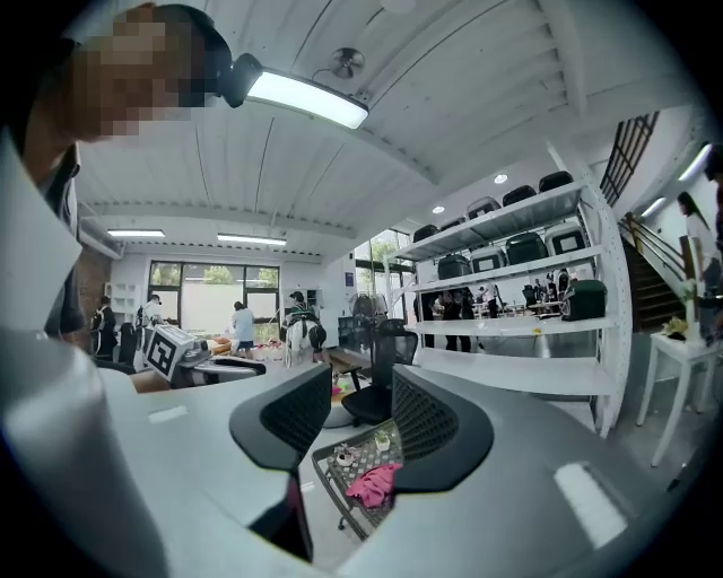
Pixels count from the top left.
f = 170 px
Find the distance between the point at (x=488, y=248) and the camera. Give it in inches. 49.2 in, roughly.
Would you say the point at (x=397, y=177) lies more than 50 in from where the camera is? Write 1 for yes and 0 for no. 1
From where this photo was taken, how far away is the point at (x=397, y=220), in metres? 2.668 m, roughly.
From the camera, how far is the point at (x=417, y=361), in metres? It's about 1.683 m away.
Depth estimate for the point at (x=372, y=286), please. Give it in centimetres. I'd estimate 602.2 cm.
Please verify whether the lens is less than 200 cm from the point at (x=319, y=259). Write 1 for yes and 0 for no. 0
